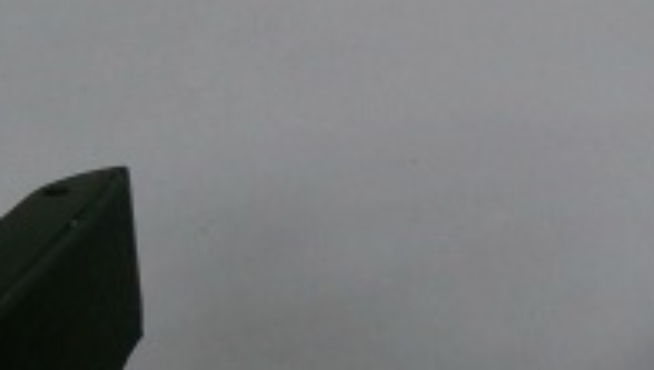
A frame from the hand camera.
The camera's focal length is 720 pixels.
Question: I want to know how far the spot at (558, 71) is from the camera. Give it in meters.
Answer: Looks like 0.194m.

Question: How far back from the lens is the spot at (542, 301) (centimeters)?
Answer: About 15.9cm.

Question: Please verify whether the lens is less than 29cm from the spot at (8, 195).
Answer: yes

